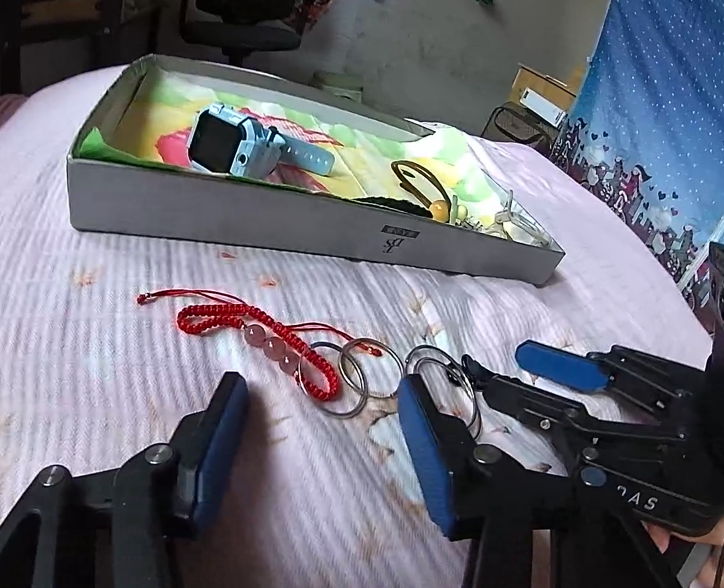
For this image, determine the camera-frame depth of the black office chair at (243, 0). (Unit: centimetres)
128.9 cm
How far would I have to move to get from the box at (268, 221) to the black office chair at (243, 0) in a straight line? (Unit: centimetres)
179.9 cm
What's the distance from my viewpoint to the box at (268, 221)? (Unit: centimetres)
16.9 cm
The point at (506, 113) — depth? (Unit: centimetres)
148.6 cm
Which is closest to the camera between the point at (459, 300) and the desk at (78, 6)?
The point at (459, 300)
